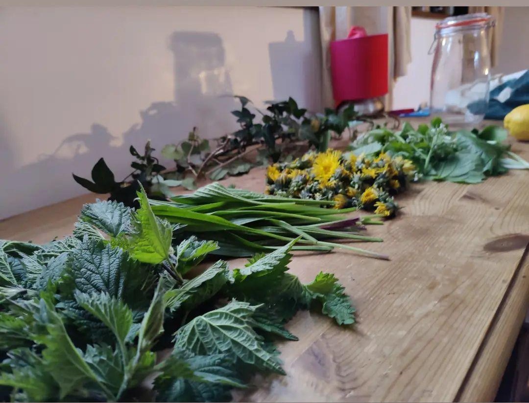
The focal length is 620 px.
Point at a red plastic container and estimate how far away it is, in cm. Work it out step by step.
Pixel: (359, 66)
Edges: (352, 100), (364, 30)
Apparent span = sqrt((364 - 352)^2 + (100 - 30)^2) = 71 px
Real span: about 13.3 cm
Depth = focal length * real span / apparent span = 620 * 13.3 / 71 = 116.1 cm
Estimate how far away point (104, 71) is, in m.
0.881
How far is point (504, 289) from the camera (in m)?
0.621
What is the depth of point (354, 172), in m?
0.777
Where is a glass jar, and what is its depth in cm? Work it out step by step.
Pixel: (461, 70)
Edges: (456, 125), (467, 14)
Apparent span = sqrt((467 - 456)^2 + (125 - 14)^2) = 112 px
Real span: about 20.8 cm
Depth = focal length * real span / apparent span = 620 * 20.8 / 112 = 115.1 cm
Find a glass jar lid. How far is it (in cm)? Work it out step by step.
Pixel: (465, 23)
Edges: (435, 27), (493, 18)
Apparent span = sqrt((493 - 435)^2 + (27 - 18)^2) = 59 px
Real span: about 10.5 cm
Depth = focal length * real span / apparent span = 620 * 10.5 / 59 = 110.3 cm
